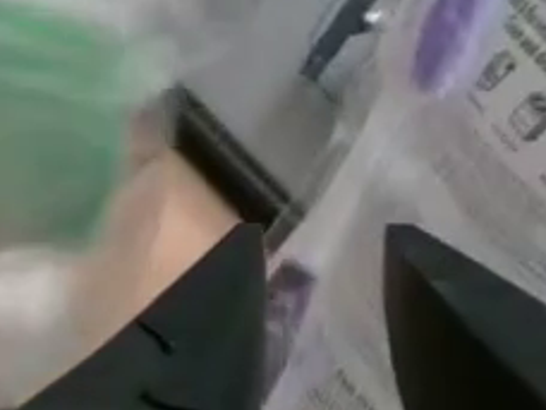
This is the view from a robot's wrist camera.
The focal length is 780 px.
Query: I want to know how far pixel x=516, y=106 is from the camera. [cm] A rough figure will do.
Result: 17 centimetres
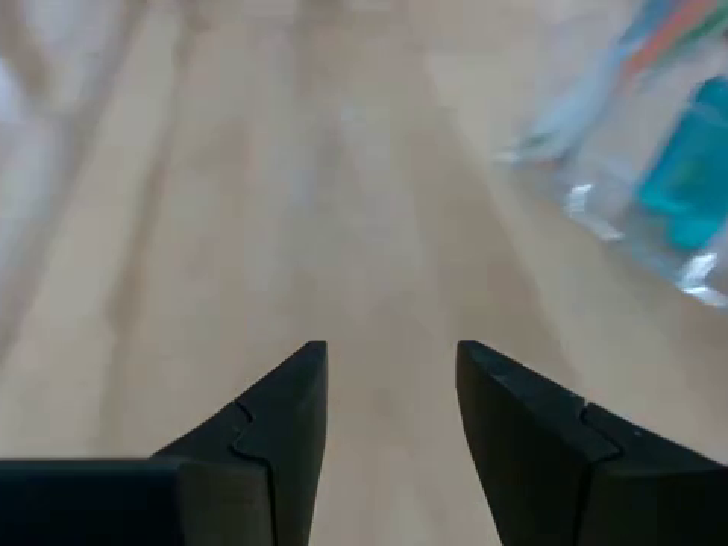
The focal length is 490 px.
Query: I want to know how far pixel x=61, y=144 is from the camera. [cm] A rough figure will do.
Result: 29 centimetres
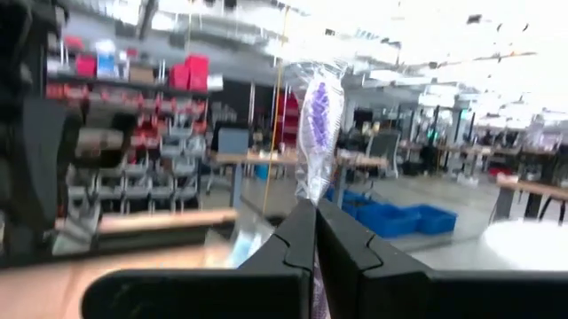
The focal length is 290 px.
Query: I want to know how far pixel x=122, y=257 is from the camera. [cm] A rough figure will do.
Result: 47 centimetres
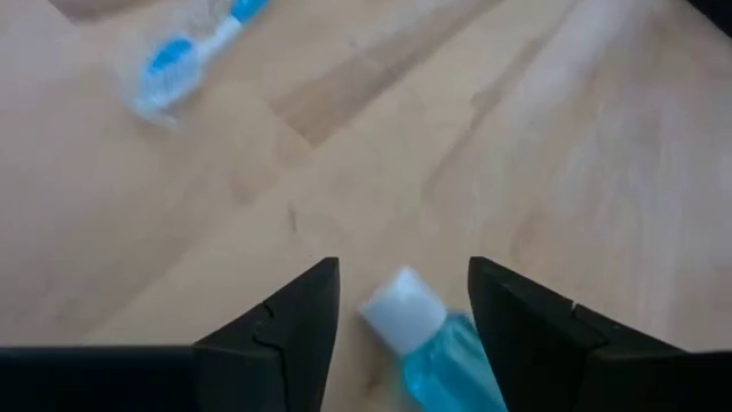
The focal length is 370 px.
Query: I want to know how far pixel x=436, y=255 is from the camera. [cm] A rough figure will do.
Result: 15 centimetres
